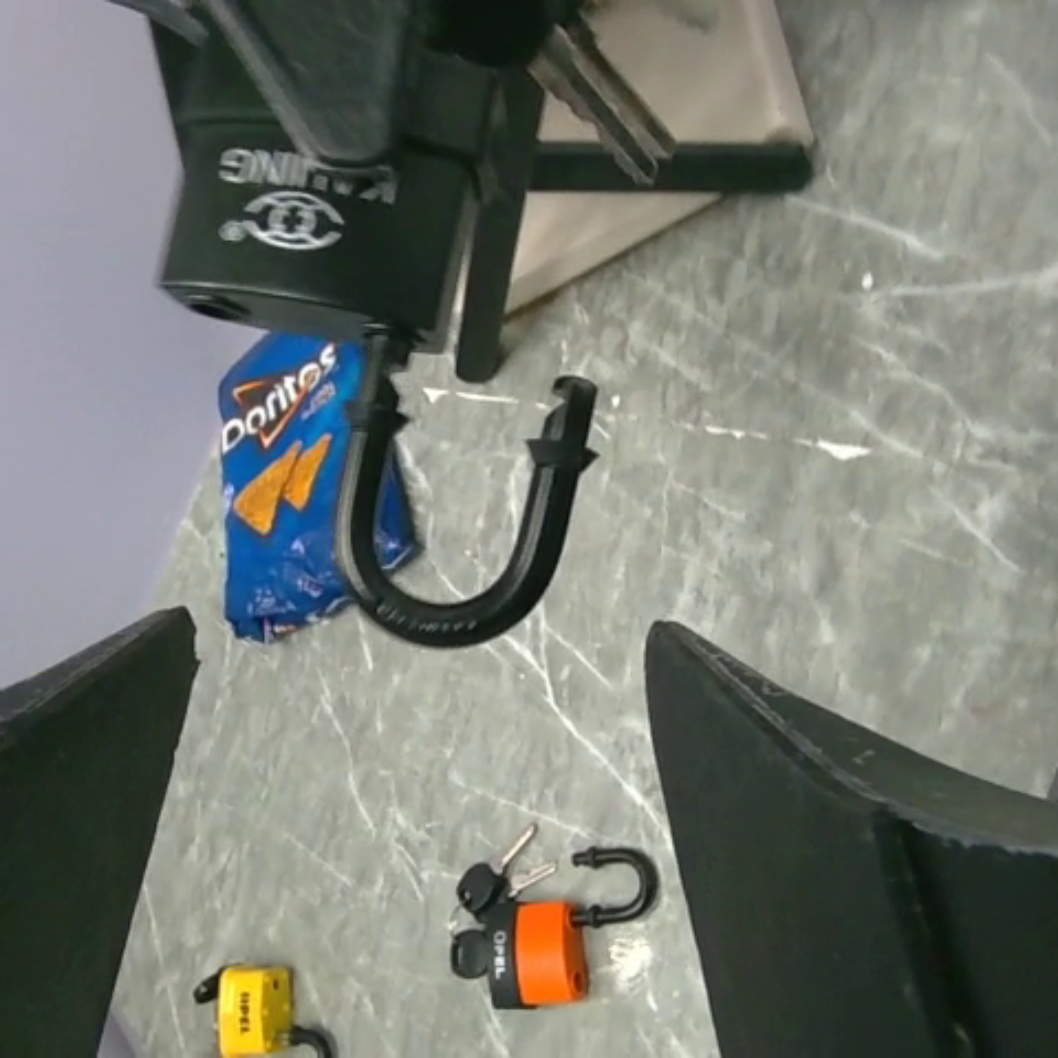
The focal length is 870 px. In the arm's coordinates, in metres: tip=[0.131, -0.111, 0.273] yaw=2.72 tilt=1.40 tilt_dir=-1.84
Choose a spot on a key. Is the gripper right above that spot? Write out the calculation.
Key: at (571, 67)
Spot straight below the gripper: (421, 638)
Error right in the picture ≈ 0.040 m
Error up in the picture ≈ 0.113 m
Picture right, in the arm's axes = (cos(yaw), sin(yaw)) = (cos(2.72), sin(2.72)) = (-0.912, 0.409)
Picture up, in the arm's axes = (-sin(yaw), cos(yaw)) = (-0.409, -0.912)
Move = error right · picture right + error up · picture up = 0.040 · (-0.912, 0.409) + 0.113 · (-0.409, -0.912) = (-0.083, -0.087) m
Goal = tip + move = (0.131, -0.111) + (-0.083, -0.087) = (0.048, -0.198) m
Length of the move = √((-0.083)² + (-0.087)²) = 0.120 m
Lined up (within 0.02 m)? 0.120 ≥ 0.02, so no
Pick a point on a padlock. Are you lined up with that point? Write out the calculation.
Padlock: at (536, 937)
Spot straight below the gripper: (421, 638)
Error right in the picture ≈ -0.165 m, after correcting for the viewing angle (in raw pixels, the point is right of the landing spot)
Error up in the picture ≈ -0.041 m
Picture right, in the arm's axes = (cos(yaw), sin(yaw)) = (cos(2.72), sin(2.72)) = (-0.912, 0.409)
Picture up, in the arm's axes = (-sin(yaw), cos(yaw)) = (-0.409, -0.912)
Move = error right · picture right + error up · picture up = -0.165 · (-0.912, 0.409) + (-0.041) · (-0.409, -0.912) = (0.167, -0.030) m
Goal = tip + move = (0.131, -0.111) + (0.167, -0.030) = (0.298, -0.141) m
Length of the move = √(0.167² + (-0.030)²) = 0.170 m
Lined up (within 0.02 m)? 0.170 ≥ 0.02, so no
